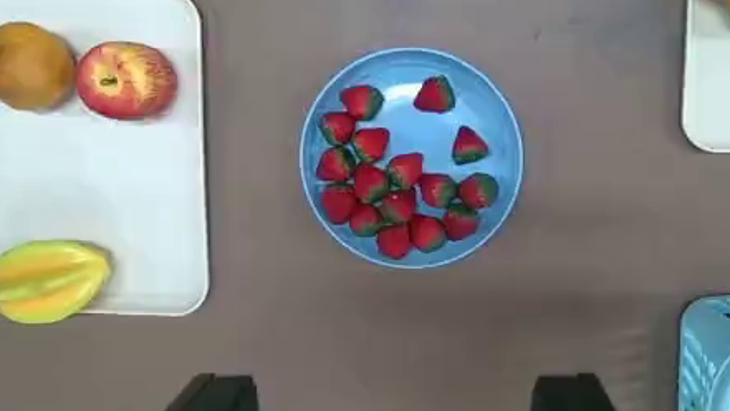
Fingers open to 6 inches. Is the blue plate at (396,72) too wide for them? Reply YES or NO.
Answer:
YES
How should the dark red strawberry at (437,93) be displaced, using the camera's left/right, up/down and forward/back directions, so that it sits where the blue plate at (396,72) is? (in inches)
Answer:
left: 1.5 inches, up: 0.8 inches and forward: 0.1 inches
